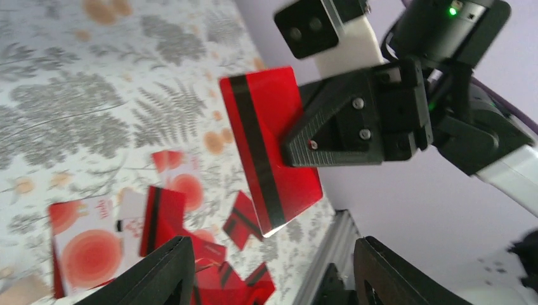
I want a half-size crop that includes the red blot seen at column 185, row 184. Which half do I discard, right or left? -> right
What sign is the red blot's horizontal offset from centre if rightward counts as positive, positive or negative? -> negative
